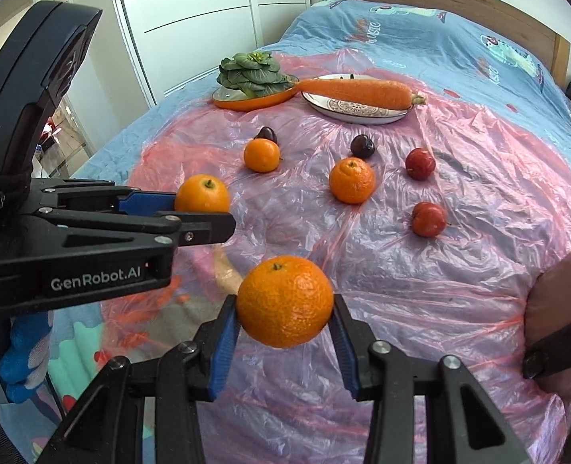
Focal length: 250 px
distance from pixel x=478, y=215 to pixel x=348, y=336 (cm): 20.4
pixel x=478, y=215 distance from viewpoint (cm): 18.7
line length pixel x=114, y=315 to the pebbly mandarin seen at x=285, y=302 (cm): 19.0
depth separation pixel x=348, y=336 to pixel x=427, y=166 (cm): 13.8
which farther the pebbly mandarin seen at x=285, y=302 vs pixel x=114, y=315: pixel x=114, y=315
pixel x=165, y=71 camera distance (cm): 76.0
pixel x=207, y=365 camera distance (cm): 6.9
